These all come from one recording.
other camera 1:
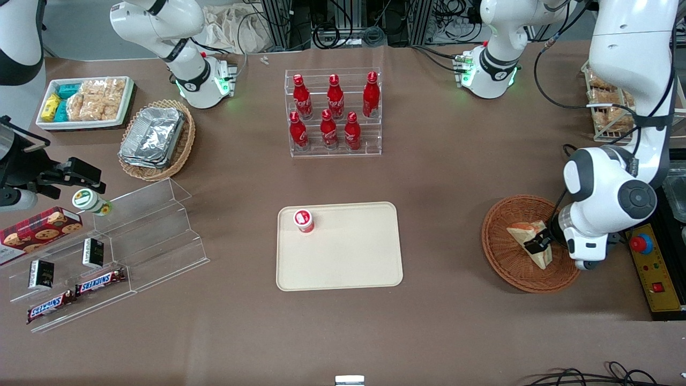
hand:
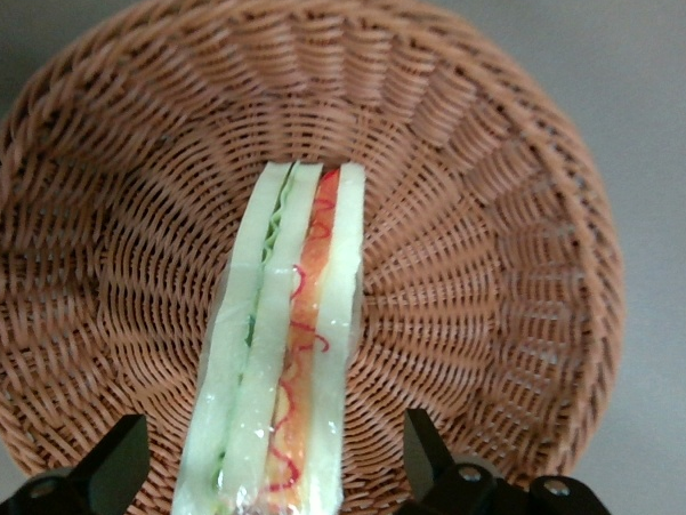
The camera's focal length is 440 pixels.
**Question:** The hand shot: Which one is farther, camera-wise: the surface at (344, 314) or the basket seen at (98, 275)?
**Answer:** basket seen at (98, 275)

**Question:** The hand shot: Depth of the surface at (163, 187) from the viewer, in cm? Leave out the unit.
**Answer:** 22.4

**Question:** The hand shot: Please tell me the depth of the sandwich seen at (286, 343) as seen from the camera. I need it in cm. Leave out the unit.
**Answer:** 15.1

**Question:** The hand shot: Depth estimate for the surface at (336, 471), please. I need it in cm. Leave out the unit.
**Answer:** 13.7

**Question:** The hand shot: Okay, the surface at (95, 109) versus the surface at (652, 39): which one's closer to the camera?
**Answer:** surface at (95, 109)

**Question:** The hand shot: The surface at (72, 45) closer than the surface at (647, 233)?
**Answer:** Yes

